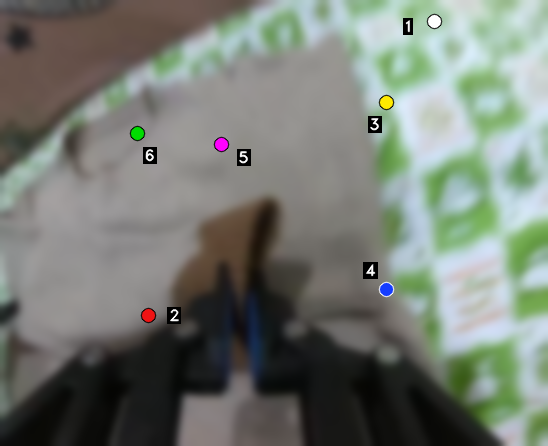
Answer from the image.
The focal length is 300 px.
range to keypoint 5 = 0.214 m
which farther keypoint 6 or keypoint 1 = Keypoint 6
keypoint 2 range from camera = 0.200 m
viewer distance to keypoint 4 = 0.137 m
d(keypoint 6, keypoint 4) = 0.264 m
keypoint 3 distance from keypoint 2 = 0.217 m
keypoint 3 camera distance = 0.168 m
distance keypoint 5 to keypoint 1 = 0.196 m
